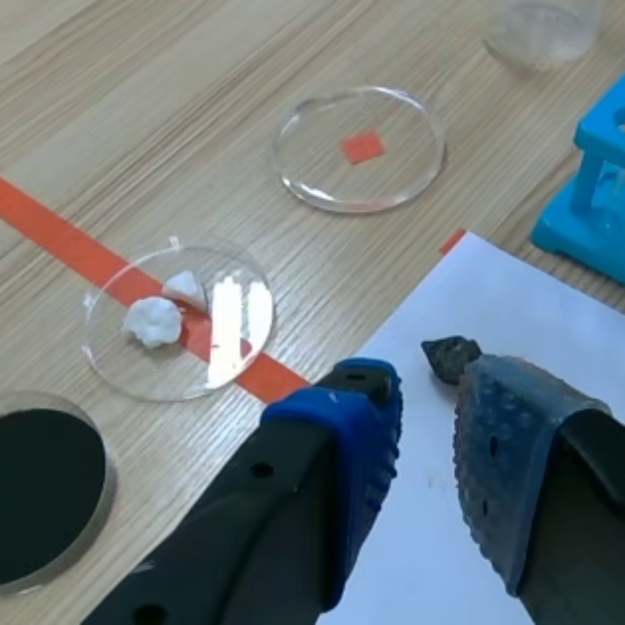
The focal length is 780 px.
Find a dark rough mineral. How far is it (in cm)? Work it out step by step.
Pixel: (449, 356)
Endpoints: (433, 366), (476, 346)
Apparent size = sqrt((476 - 433)^2 + (366 - 346)^2) = 47 px
Actual size: about 2.0 cm
Depth = focal length * actual size / apparent size = 780 * 2.0 / 47 = 33.2 cm
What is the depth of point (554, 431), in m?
0.112
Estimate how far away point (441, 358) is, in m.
0.320
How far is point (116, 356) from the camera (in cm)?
34.8
